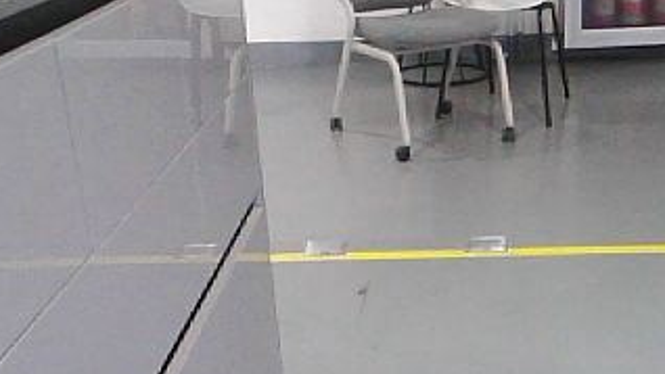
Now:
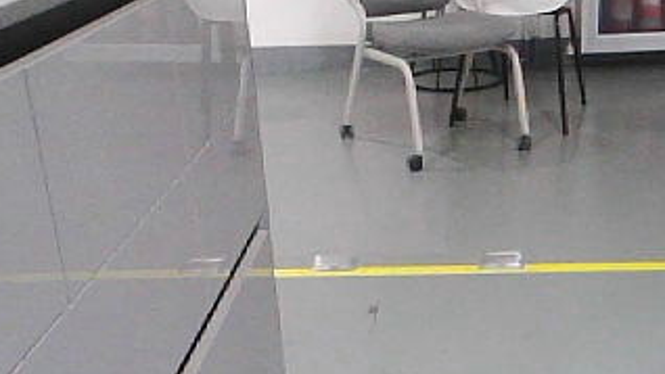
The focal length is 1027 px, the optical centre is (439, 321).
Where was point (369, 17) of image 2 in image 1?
[357, 12]
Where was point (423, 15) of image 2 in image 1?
[410, 10]
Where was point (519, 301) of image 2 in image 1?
[503, 282]
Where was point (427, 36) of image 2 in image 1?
[414, 30]
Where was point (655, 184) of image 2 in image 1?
[635, 173]
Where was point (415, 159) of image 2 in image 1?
[402, 150]
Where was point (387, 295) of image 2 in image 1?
[376, 277]
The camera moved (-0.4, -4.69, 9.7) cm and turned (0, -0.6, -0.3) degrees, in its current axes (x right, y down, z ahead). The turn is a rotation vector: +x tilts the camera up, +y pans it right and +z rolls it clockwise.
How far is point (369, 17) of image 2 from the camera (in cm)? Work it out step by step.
Same point in image 1: (357, 12)
Lens distortion: small
With the camera's turn undone = (357, 12) rotated by (0, 0.6, 0.3) degrees = (369, 12)
Parallax in y = 12 - 17 = -5 px, too small to triangulate
Depth ~ 352.4 cm
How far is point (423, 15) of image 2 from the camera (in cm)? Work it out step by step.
Same point in image 1: (410, 10)
Lens distortion: small
With the camera's turn undone = (410, 10) rotated by (0, 0.6, 0.3) degrees = (422, 10)
Parallax in y = 10 - 15 = -5 px, too small to triangulate
Depth ~ 361.8 cm
